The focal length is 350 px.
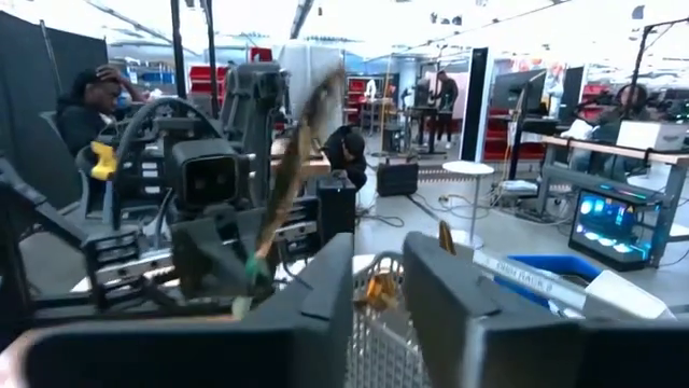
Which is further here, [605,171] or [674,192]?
[605,171]

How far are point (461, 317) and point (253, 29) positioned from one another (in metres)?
4.962

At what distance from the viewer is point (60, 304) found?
0.571 metres

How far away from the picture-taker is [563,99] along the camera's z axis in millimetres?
3856

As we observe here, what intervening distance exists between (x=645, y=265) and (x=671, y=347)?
3510 mm

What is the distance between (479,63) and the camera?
256.0cm

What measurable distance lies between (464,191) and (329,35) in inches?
112.40

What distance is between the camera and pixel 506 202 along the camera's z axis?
3806 millimetres

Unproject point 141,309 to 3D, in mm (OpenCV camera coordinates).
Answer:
(-328, 191, 567)

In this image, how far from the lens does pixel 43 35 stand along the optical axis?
2.797 m

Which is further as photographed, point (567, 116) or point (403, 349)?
point (567, 116)

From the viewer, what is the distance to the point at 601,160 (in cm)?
323.7

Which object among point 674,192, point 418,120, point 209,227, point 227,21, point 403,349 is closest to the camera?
point 209,227

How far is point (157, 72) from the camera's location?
4.402 meters

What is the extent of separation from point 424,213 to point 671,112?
220.8cm

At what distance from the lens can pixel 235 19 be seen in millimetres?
4309

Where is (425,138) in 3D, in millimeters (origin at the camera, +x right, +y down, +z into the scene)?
(1290, -837, 5332)

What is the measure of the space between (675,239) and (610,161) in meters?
0.844

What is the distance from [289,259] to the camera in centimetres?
31.6

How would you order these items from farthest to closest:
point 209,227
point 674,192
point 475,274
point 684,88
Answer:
1. point 684,88
2. point 674,192
3. point 209,227
4. point 475,274

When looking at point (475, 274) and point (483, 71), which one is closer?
point (475, 274)

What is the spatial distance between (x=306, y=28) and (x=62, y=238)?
4920mm

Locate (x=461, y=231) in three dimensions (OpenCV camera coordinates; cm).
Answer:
(107.6, 34.1, 312.1)
